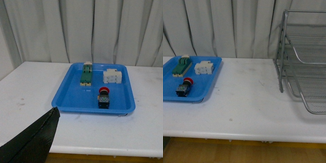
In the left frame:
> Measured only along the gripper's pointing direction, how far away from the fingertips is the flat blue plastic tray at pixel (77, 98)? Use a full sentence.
Only counting the approach direction, the flat blue plastic tray at pixel (77, 98) is forward of the fingertip plane by 329 millimeters.
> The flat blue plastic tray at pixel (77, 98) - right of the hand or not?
no
